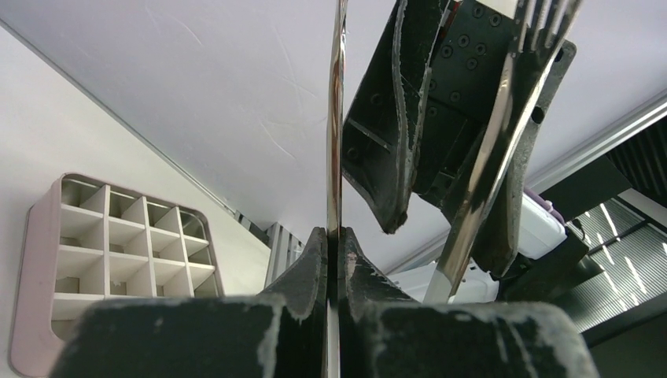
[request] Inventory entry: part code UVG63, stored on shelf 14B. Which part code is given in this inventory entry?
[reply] UVG63
[request] Quick one: depth of the spot at pixel (x=554, y=183), in centimetres? Reply in plain English.
[reply] The spot at pixel (x=554, y=183) sits about 72.7cm away.
[request] So which is further, the spot at pixel (x=566, y=83) or the spot at pixel (x=623, y=252)? Reply in plain English.
[reply] the spot at pixel (x=623, y=252)
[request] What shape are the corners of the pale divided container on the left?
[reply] The corners of the container are rounded.
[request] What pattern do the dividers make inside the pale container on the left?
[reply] The dividers form a grid of small compartments.
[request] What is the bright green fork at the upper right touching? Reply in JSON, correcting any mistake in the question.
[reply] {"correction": "The fork is not bright green; it is shiny silver metal.", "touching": "a black robot gripper"}
[request] Find the depth of the tray at (x=35, y=268). Use centimetres. Reply in plain English.
[reply] 29.5cm from the camera.
[request] Measure the spot at pixel (x=20, y=127) to the tray at (x=35, y=268), straight line. Use centimetres. Reply in plain English.
[reply] Just about 20.0cm.
